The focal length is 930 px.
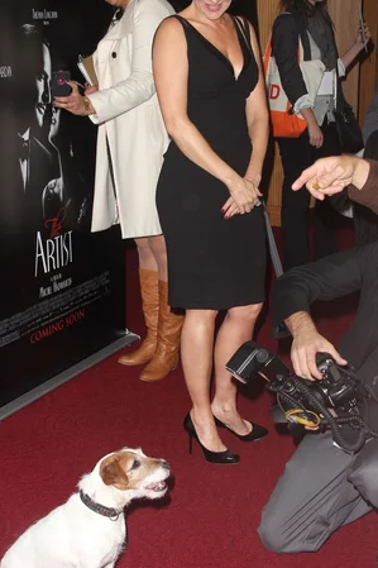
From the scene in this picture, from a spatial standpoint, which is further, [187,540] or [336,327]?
[336,327]

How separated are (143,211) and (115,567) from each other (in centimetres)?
143

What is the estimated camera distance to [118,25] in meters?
3.54

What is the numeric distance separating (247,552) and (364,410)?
25.4 inches

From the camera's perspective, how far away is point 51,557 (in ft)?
7.57

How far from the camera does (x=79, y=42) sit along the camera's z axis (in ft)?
11.9

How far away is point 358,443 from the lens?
2.40 metres

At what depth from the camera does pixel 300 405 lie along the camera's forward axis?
91.6 inches

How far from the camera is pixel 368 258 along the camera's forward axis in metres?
2.60

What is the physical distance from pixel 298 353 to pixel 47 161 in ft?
5.24

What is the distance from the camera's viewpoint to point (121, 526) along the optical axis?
2385mm

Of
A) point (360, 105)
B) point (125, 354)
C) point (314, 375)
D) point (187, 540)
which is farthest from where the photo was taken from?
point (360, 105)

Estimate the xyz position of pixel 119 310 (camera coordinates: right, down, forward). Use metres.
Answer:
(-0.32, 0.12, 4.23)

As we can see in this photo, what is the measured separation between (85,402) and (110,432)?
10.9 inches

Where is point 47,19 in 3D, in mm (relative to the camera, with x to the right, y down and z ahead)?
(-521, -972, 3416)

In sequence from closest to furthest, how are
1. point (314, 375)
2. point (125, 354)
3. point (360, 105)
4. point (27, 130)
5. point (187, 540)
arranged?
point (314, 375) → point (187, 540) → point (27, 130) → point (125, 354) → point (360, 105)

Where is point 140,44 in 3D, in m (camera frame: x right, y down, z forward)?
(-0.18, -0.88, 3.44)

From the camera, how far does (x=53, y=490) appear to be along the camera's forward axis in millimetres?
3089

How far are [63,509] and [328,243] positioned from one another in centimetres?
300

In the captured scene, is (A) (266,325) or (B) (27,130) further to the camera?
(A) (266,325)

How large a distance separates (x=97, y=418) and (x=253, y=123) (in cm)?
128

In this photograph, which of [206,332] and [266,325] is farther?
[266,325]

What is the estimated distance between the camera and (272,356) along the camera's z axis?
247cm
